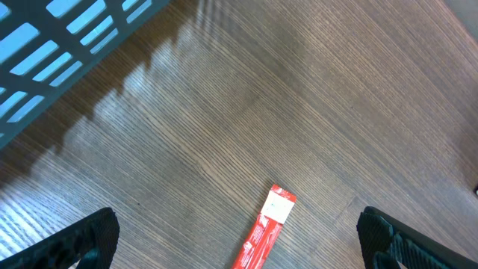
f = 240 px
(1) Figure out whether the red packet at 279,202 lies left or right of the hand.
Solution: Right
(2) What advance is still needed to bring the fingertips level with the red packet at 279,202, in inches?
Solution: Roughly 5.1 in
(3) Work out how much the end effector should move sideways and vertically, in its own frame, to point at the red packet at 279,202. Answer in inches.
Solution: Right 1.7 in; down 4.2 in
